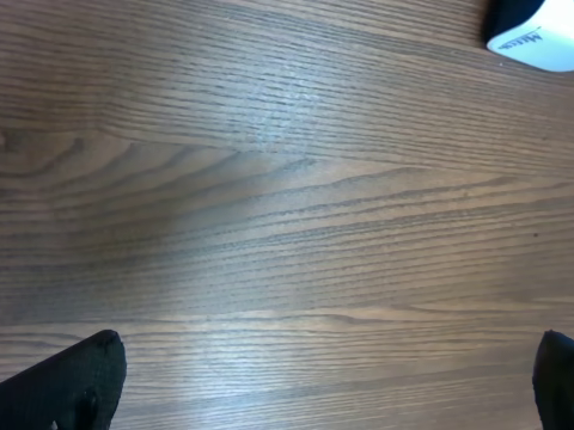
Question: Give the depth of the spot at pixel (x=457, y=247) relative to the camera.
Answer: 0.330 m

Question: Give the depth of the spot at pixel (x=195, y=256) relative to the camera.
Answer: 0.279 m

Question: Give the depth of the spot at pixel (x=145, y=75) relative to the camera.
Answer: 0.244 m

Question: Give the depth of the spot at pixel (x=532, y=192) relative to the camera.
Answer: 0.335 m

Question: Give the depth of the spot at pixel (x=134, y=225) relative to the camera.
Answer: 0.264 m

